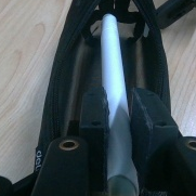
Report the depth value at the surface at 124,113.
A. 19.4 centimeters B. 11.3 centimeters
B. 11.3 centimeters
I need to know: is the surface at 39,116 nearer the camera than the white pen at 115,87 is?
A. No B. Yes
A. No
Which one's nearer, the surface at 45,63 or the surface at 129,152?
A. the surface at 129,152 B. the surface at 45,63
A. the surface at 129,152
